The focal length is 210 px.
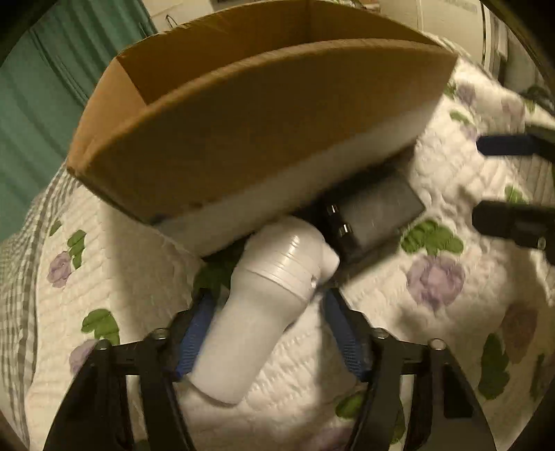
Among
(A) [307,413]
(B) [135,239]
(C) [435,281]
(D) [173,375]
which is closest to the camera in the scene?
(D) [173,375]

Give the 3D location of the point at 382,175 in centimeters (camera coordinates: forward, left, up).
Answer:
(11.5, -7.0, 3.8)

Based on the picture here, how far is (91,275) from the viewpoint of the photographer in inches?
5.29

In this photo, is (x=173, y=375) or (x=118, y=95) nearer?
(x=173, y=375)

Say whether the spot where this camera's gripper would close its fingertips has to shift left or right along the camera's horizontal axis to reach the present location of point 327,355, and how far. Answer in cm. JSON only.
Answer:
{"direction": "right", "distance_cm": 3.2}

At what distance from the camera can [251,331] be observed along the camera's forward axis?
0.283 feet

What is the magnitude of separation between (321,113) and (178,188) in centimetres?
5.5

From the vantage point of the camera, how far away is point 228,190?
7.6 cm

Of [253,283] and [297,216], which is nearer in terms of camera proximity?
[253,283]

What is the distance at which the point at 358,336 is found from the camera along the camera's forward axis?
70mm

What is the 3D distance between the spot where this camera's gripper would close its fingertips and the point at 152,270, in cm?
8.2

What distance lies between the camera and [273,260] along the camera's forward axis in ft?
0.307

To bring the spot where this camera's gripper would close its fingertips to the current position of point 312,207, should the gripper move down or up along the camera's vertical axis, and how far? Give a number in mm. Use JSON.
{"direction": "up", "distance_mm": 51}

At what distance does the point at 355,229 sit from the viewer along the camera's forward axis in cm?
10.3

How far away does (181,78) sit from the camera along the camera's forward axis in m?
0.161

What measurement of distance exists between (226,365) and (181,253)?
0.085 m

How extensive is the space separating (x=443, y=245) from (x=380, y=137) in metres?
0.088

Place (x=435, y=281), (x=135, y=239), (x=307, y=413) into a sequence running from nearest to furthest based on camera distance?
(x=307, y=413)
(x=435, y=281)
(x=135, y=239)

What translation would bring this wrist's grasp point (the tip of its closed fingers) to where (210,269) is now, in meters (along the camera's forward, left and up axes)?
(0.000, 0.037, 0.015)

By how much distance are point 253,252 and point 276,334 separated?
41 mm

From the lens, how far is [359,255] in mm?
103

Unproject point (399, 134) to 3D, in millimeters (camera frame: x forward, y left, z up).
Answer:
(104, -82, 65)

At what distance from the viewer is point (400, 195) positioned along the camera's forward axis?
0.109 metres

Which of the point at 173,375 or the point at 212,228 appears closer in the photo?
the point at 173,375

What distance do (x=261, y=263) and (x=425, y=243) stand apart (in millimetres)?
115

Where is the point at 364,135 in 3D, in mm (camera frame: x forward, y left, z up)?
(87, -46, 49)
